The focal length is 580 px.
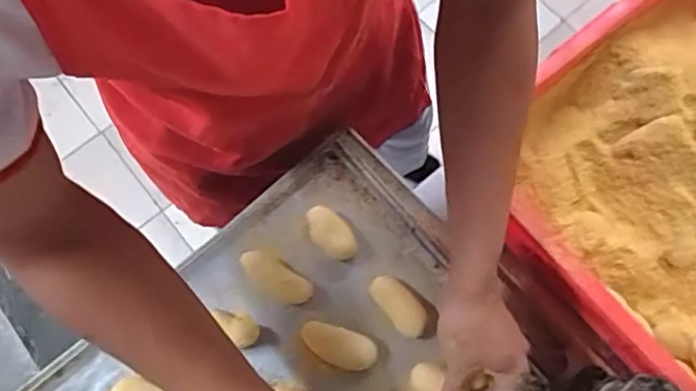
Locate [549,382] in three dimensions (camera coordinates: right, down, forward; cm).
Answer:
(19.6, 18.1, 56.4)

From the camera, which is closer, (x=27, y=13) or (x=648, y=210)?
(x=27, y=13)

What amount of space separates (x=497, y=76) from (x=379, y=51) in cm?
22.1

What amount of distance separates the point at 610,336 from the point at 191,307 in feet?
1.323

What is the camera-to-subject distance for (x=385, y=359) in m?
0.572

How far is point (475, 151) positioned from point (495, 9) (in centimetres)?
11.2

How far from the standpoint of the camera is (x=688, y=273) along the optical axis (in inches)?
22.28

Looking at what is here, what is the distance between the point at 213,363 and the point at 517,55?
0.327 m

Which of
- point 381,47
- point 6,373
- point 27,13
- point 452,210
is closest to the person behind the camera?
point 27,13

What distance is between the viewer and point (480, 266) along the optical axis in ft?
1.576

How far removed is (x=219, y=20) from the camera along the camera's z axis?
23.7 cm

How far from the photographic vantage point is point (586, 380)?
570 millimetres

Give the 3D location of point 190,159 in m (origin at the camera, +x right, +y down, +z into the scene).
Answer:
(-0.161, -0.037, 0.596)

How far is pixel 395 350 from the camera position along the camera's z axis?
583 millimetres

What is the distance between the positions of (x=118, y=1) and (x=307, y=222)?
374mm

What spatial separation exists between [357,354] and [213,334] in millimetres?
166

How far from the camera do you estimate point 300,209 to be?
0.617 meters

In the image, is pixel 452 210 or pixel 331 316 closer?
pixel 452 210

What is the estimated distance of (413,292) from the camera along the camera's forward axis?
0.573m

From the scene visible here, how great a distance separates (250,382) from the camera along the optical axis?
44.6 cm

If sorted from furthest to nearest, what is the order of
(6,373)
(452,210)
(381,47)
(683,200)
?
1. (6,373)
2. (381,47)
3. (683,200)
4. (452,210)

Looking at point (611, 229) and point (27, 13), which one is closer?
point (27, 13)

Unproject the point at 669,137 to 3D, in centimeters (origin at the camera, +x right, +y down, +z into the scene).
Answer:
(32.0, -5.8, 56.9)
